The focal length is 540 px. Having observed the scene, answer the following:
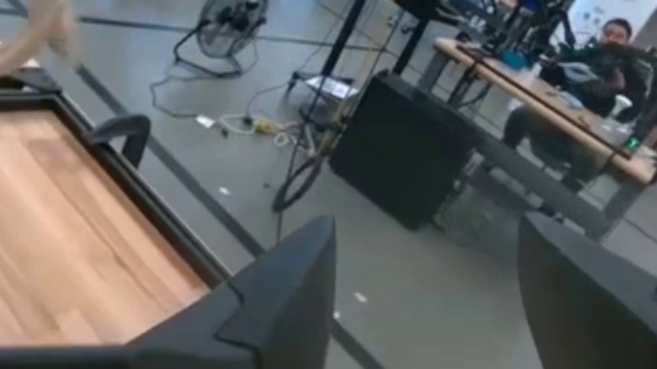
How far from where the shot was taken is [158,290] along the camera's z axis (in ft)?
1.973

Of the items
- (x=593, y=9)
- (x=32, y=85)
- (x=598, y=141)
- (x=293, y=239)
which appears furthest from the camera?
(x=593, y=9)

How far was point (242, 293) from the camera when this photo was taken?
0.072 metres

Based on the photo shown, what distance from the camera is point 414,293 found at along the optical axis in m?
2.340

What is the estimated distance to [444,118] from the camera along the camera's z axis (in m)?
2.588

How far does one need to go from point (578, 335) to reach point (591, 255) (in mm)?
12

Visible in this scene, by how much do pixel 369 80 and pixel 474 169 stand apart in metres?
0.852

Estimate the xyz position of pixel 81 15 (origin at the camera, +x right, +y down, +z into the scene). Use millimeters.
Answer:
(-1427, -988, 3212)

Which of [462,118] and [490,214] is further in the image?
[490,214]

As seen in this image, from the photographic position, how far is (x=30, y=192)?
0.637 metres

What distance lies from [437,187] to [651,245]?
2.459 m

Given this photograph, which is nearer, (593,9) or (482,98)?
(482,98)

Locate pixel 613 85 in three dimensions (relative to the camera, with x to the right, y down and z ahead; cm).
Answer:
(159.3, -55.1, 283.2)

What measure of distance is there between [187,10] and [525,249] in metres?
4.305

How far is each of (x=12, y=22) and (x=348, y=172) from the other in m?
1.937

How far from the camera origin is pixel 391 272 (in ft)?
7.854

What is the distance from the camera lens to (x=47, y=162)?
69.0cm

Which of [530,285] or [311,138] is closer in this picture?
[530,285]

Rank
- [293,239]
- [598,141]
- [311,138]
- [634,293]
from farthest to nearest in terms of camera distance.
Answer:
[311,138]
[598,141]
[293,239]
[634,293]

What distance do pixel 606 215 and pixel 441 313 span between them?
3.158ft

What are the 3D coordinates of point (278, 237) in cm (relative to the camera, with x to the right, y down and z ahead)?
(-19.6, 21.4, 227.0)

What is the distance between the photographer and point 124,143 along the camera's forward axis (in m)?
0.786

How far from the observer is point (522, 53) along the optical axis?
3070mm
